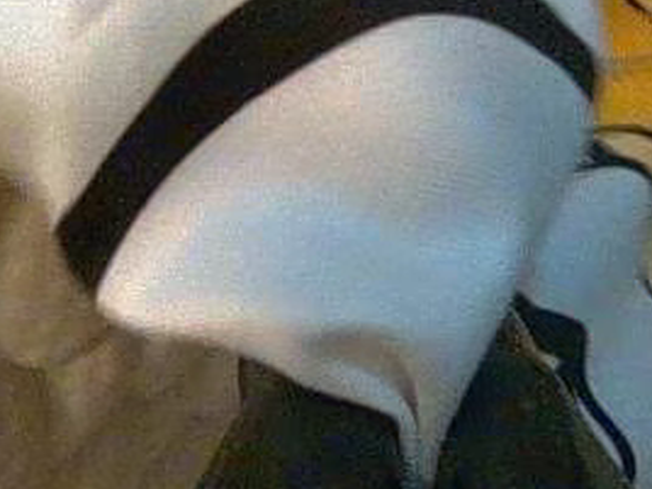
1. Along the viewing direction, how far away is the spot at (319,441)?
65 millimeters.
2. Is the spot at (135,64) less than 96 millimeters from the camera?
Yep.
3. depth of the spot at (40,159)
76 millimeters.
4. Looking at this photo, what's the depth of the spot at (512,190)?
70 millimeters.
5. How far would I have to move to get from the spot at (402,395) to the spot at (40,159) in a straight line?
33 millimeters.
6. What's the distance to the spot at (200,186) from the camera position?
69 millimeters.
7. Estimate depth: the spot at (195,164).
70 millimeters.
